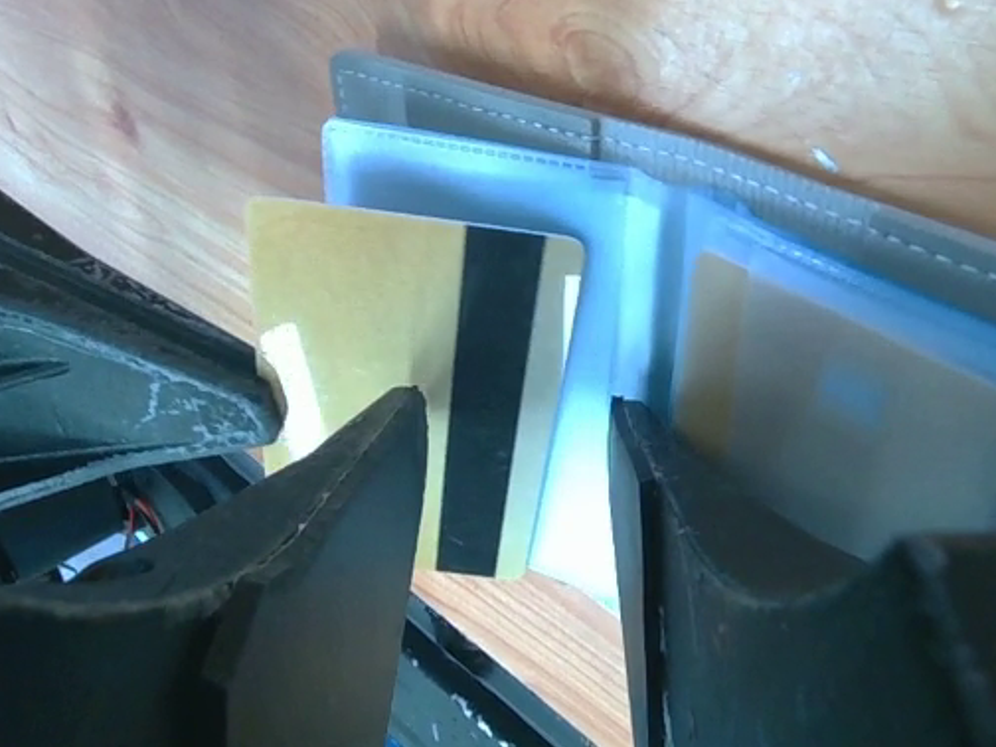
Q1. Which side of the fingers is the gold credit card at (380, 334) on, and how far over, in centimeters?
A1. About 2.3 centimeters left, I think.

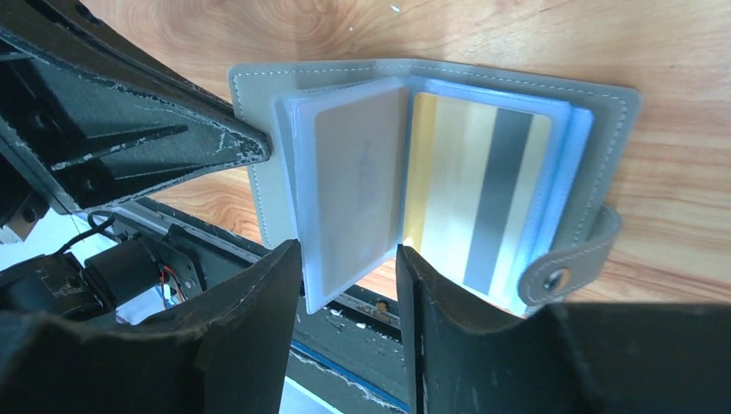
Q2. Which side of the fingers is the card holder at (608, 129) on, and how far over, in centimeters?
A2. About 9.0 centimeters right, I think.

